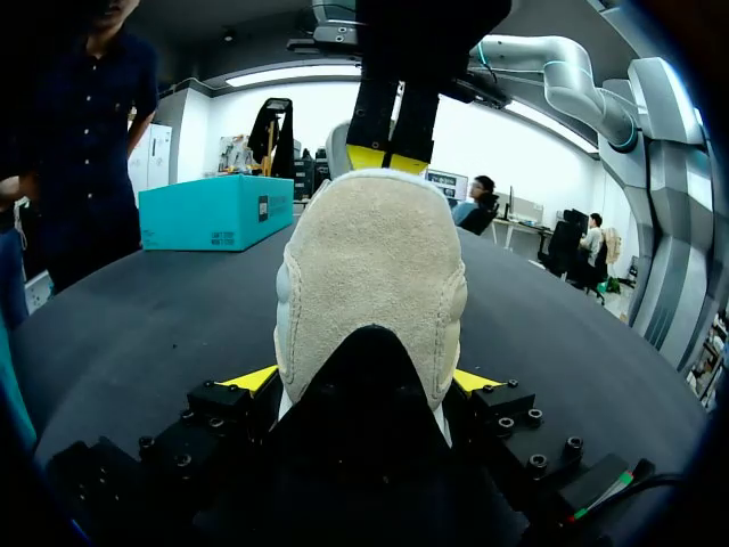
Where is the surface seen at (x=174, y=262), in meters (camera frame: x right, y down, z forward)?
(-0.327, -0.029, 0.326)

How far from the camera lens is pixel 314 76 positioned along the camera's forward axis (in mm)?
2292

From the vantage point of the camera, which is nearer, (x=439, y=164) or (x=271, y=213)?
(x=271, y=213)

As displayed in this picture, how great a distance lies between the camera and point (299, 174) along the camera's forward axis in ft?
8.231

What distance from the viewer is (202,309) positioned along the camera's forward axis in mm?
204

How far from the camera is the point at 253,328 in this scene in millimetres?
187

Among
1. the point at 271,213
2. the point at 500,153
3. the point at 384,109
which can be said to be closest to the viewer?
the point at 384,109

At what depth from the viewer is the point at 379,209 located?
7.1 cm

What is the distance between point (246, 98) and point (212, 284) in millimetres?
3766

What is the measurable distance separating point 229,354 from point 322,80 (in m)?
3.592

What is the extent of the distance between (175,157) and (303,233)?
11.851 ft

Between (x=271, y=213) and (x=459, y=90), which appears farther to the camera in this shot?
(x=271, y=213)

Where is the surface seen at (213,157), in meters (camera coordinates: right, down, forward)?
(-2.213, -1.808, 2.741)

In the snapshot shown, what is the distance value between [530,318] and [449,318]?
0.235 metres

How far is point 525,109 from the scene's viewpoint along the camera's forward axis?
2.135 m

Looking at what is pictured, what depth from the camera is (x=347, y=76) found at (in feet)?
7.559

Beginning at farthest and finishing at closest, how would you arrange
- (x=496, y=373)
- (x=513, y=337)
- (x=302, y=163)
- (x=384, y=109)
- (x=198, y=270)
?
(x=302, y=163) → (x=198, y=270) → (x=513, y=337) → (x=496, y=373) → (x=384, y=109)

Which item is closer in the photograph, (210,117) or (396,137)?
(396,137)

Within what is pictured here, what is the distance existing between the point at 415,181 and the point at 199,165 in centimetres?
391.5

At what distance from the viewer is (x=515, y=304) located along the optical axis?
10.56 inches

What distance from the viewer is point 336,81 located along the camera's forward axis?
7.988ft

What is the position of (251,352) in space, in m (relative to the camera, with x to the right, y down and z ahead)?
(-0.082, 0.054, 0.158)

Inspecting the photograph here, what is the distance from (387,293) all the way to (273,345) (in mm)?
131
